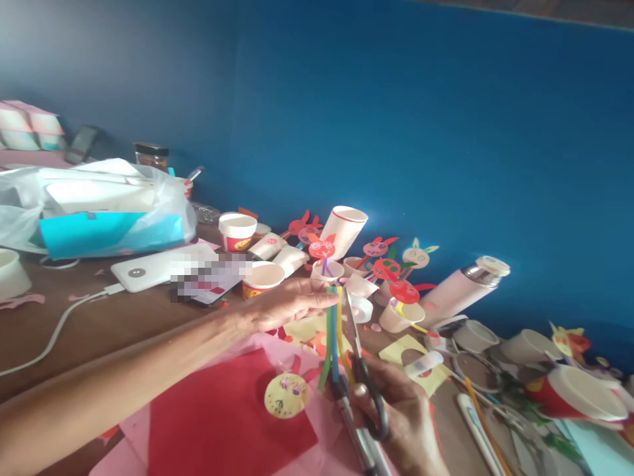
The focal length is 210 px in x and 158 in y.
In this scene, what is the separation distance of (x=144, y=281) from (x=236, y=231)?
188 millimetres

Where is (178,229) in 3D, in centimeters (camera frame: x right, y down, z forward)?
(-28.4, -2.4, 45.2)

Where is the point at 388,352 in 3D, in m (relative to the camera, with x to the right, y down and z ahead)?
(0.128, 0.268, 0.359)

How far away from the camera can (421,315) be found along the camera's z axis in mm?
380

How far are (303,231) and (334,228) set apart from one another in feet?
0.344

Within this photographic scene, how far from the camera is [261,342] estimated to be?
33.1 cm

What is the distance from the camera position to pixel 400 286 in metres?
0.353

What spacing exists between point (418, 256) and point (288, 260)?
0.894ft

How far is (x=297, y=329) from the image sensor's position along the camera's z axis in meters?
0.367

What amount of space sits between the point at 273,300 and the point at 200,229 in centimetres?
45.1

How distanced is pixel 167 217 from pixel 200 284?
185 mm

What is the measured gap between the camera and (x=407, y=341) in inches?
15.20

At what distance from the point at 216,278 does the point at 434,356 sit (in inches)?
15.55

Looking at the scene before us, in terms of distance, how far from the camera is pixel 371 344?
367 mm

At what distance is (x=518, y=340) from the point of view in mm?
399

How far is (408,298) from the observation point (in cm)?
34.7

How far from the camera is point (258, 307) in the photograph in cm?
22.3

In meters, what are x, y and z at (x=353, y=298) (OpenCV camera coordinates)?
(0.048, 0.103, 0.264)
